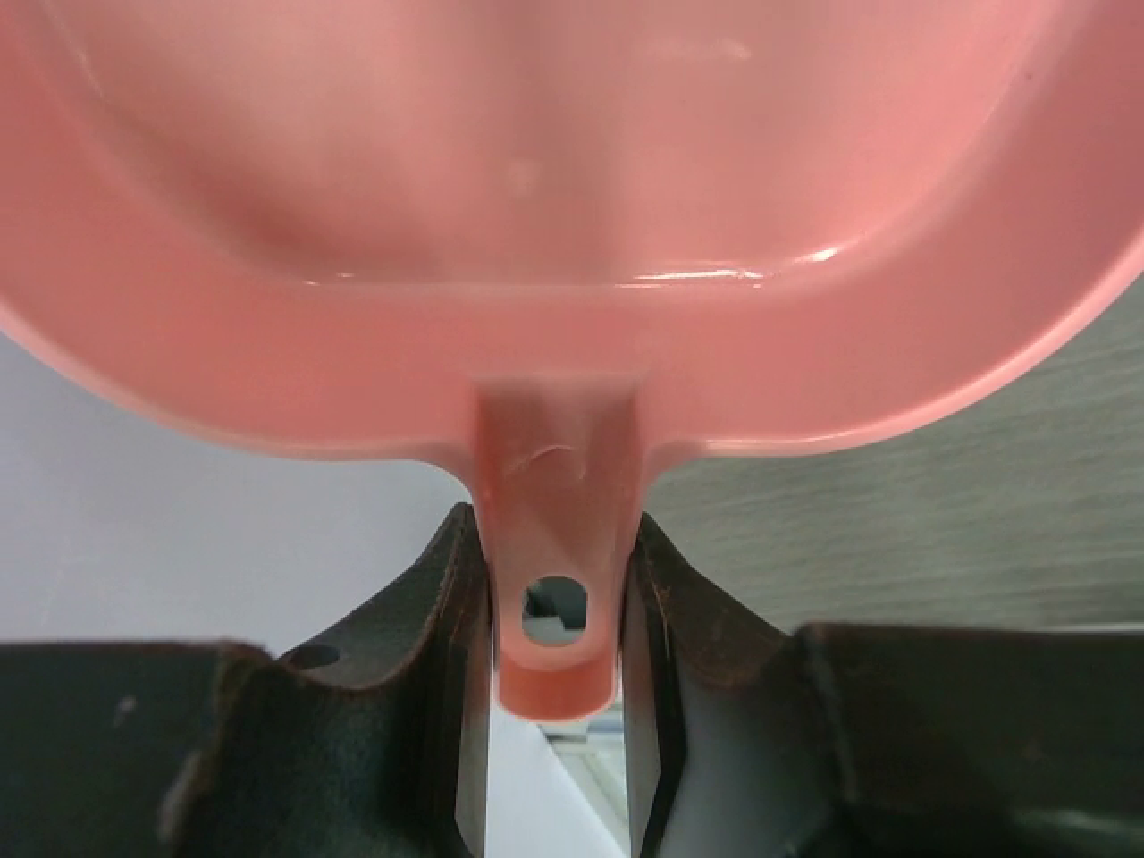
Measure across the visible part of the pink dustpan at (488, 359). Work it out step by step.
True span: about 12.5 cm
Endpoints: (43, 359), (1039, 359)
Span in pixels = 1039 - 43 = 996 px
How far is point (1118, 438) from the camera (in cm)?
22.3
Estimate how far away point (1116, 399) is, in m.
0.22
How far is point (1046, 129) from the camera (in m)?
0.09
